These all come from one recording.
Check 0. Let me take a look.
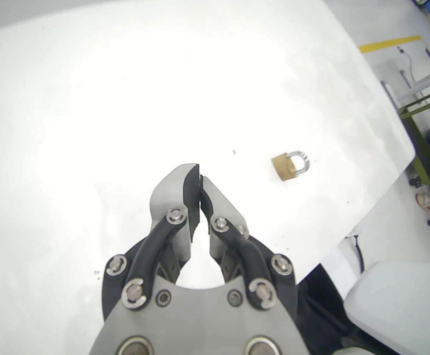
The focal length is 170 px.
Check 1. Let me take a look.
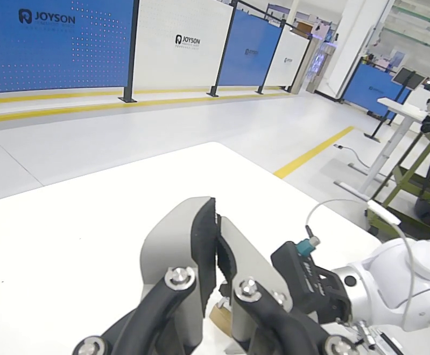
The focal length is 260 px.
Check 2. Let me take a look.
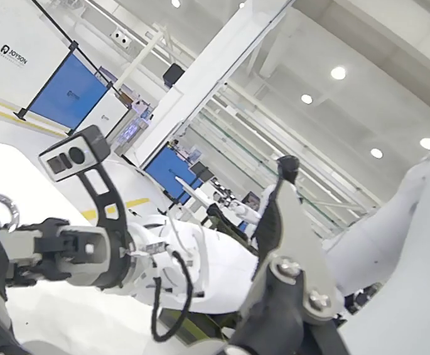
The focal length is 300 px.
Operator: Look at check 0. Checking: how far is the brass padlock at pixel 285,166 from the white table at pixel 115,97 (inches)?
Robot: 11.5 inches
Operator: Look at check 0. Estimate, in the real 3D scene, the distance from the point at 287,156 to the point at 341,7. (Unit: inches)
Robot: 111.4 inches
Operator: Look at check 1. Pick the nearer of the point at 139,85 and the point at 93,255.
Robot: The point at 93,255
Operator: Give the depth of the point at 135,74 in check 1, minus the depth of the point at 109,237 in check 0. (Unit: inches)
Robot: 97.5 inches
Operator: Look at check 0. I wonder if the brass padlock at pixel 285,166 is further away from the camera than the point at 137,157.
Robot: Yes
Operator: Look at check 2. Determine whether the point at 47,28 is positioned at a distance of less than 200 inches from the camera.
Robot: Yes
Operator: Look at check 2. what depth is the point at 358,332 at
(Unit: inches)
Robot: 12.3 inches
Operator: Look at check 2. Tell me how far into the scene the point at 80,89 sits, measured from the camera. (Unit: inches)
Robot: 154.1 inches
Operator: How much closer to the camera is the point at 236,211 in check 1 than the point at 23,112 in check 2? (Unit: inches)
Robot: 102.0 inches
